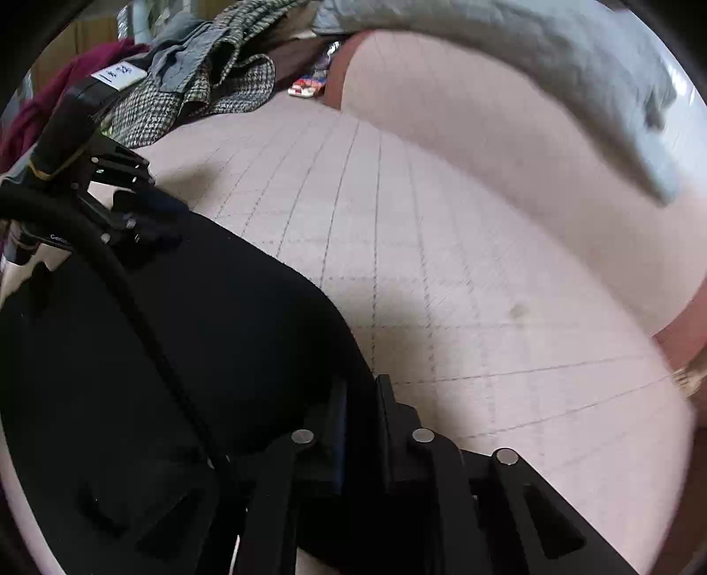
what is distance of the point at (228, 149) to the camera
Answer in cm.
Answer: 27.9 cm
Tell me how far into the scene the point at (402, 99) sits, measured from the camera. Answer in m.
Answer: 0.337 m
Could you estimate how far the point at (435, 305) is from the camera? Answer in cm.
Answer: 17.5 cm
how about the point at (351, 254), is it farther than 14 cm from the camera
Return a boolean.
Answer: true
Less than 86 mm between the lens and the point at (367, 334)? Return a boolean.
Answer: false
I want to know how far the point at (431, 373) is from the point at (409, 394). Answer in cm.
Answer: 1.9 cm
